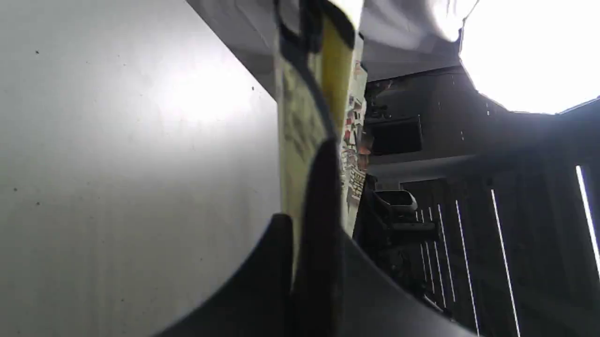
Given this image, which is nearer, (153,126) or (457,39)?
(153,126)

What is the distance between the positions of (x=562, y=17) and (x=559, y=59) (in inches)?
9.38

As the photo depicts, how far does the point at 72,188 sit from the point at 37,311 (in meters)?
0.064

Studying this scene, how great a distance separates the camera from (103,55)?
283 millimetres

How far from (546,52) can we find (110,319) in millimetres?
2823

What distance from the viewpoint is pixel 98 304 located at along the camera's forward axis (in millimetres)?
239

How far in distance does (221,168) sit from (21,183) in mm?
261

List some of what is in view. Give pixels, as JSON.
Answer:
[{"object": "fan", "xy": [307, 126]}]

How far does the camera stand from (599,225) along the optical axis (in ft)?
12.820

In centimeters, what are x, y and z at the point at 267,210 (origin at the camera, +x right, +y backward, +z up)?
(-4.0, -61.5, -9.7)

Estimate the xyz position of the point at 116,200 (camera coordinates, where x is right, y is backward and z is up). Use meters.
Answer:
(-0.113, -0.269, -0.036)

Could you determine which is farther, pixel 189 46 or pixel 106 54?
pixel 189 46

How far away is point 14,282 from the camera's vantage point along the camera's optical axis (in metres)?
0.188

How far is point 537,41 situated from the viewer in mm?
2509

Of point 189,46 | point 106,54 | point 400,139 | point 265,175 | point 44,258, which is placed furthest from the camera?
point 400,139

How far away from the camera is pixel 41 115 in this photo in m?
0.222

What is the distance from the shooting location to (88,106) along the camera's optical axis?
0.259 metres

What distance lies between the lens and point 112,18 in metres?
0.299
